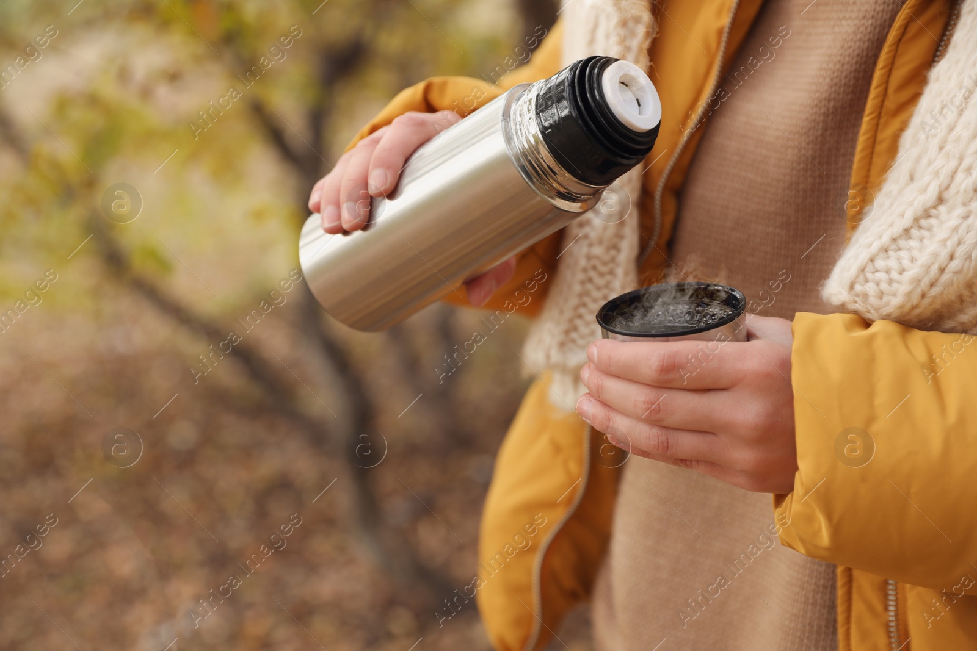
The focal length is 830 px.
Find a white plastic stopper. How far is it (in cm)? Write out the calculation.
Position in the image: (631, 96)
Edge pixels: (612, 63), (652, 128)
Size in pixels = sqrt((652 - 612)^2 + (128 - 63)^2) = 76 px
Real size: about 3.4 cm
Distance = focal length * real size / size in pixels = 830 * 3.4 / 76 = 37.1 cm
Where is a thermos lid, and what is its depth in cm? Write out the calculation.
Position in the image: (671, 309)
Edge pixels: (597, 319), (745, 302)
Size in pixels = sqrt((745 - 597)^2 + (319 - 302)^2) = 149 px
Real size: about 7.5 cm
Distance = focal length * real size / size in pixels = 830 * 7.5 / 149 = 41.8 cm
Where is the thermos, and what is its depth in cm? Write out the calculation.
Position in the image: (486, 191)
Edge pixels: (320, 299), (651, 83)
Size in pixels = sqrt((651 - 320)^2 + (299 - 83)^2) = 395 px
Real size: about 20.9 cm
Distance = focal length * real size / size in pixels = 830 * 20.9 / 395 = 43.9 cm
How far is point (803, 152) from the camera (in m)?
0.44
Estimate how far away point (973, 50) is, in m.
0.37
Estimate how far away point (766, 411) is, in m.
0.38
